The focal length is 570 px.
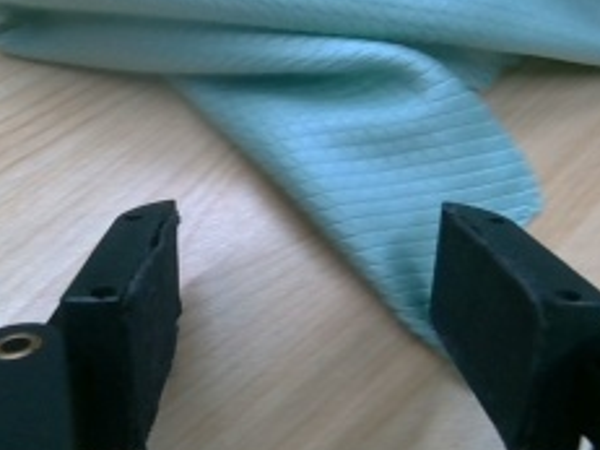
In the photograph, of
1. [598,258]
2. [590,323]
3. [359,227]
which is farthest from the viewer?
[598,258]

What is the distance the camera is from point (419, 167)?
106 mm

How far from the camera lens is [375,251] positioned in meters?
0.102

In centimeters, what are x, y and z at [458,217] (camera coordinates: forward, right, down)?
(8.7, 2.4, -0.1)

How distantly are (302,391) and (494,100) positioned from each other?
85mm

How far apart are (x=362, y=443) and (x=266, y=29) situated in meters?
0.085

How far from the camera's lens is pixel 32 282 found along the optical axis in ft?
0.356

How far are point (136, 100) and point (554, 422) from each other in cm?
10.7

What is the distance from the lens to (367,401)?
0.342 feet

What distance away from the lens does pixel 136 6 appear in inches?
4.55

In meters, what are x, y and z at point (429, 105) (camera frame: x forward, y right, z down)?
(0.106, 0.024, -0.022)

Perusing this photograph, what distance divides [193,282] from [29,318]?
1.27 inches

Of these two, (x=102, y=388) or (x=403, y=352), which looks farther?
(x=403, y=352)

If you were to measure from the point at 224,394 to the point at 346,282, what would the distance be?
0.032 meters

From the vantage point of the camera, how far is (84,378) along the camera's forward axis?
0.067 metres

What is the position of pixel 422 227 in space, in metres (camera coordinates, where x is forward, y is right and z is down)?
(0.103, 0.022, 0.000)

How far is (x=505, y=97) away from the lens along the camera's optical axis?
14.2 centimetres

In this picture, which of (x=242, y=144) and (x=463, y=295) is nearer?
(x=463, y=295)

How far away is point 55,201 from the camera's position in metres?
0.118

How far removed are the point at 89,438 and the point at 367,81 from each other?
78mm

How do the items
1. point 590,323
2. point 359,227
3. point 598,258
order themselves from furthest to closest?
point 598,258
point 359,227
point 590,323

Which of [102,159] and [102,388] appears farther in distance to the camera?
[102,159]

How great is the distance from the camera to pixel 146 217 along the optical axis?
0.087m
